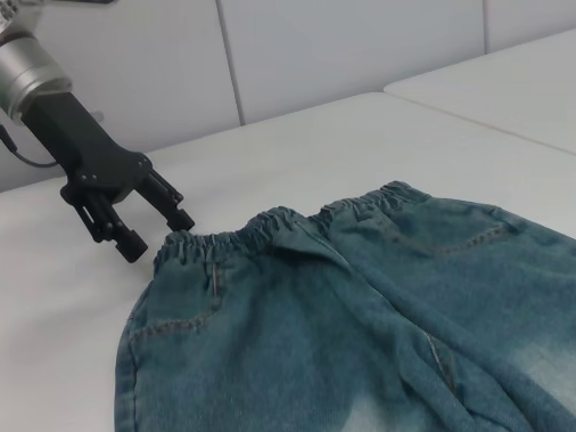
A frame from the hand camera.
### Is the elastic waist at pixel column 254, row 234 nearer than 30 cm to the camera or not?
No

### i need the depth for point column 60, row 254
62.3 cm

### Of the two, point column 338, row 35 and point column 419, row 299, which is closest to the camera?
Point column 419, row 299

